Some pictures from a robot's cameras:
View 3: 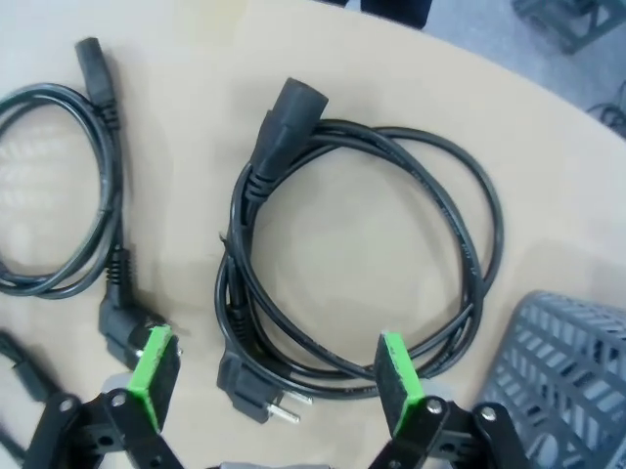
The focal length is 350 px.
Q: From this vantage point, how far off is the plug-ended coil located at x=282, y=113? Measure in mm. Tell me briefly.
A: About 147 millimetres from the camera.
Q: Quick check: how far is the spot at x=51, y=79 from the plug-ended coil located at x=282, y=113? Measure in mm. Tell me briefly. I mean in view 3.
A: roughly 168 millimetres
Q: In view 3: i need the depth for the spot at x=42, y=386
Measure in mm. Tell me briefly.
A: Somewhere near 185 millimetres.
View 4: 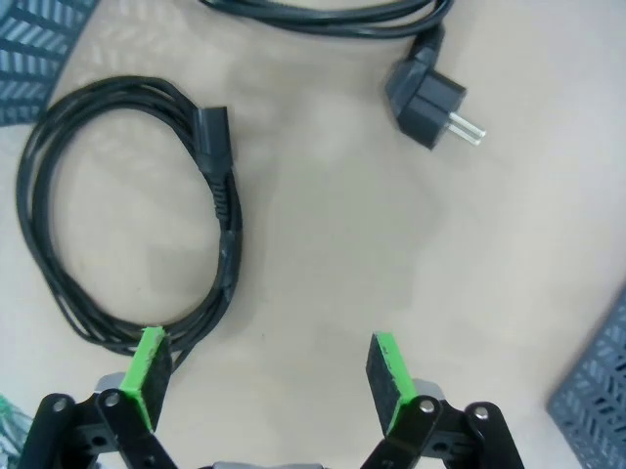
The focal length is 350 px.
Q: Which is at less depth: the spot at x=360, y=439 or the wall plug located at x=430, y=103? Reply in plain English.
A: The wall plug located at x=430, y=103, by the look of it.
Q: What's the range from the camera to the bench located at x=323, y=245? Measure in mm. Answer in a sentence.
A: That's 197 millimetres.
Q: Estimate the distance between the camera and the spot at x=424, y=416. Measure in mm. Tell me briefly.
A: Somewhere near 85 millimetres.
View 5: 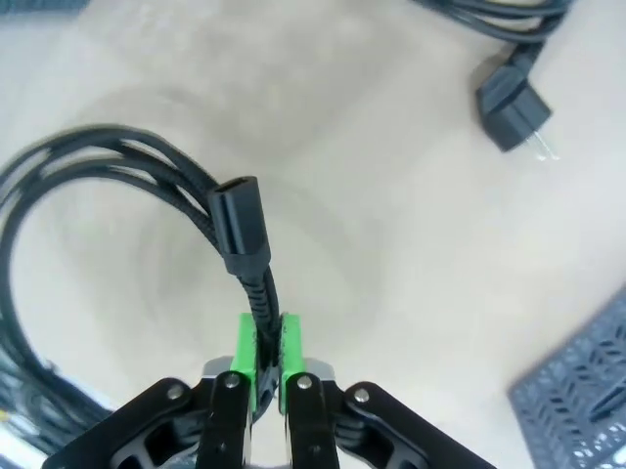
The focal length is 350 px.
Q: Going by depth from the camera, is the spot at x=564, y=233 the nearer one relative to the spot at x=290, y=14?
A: No
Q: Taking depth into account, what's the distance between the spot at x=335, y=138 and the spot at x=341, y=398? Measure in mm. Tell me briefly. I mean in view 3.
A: Around 135 millimetres, point to point.
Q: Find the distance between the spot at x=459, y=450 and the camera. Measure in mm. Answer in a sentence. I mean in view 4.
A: It's about 83 millimetres away.
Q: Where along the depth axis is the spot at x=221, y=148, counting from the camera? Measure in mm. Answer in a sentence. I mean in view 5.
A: The depth is 177 millimetres.
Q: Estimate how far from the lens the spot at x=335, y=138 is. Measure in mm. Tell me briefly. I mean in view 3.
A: About 175 millimetres.
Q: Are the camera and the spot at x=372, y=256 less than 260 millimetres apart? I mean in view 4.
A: Yes
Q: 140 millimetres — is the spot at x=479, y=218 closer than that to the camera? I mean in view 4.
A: No
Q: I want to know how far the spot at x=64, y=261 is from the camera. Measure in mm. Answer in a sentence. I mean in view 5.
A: The spot at x=64, y=261 sits about 208 millimetres away.
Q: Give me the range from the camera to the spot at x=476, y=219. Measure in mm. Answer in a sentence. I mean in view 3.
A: That's 194 millimetres.
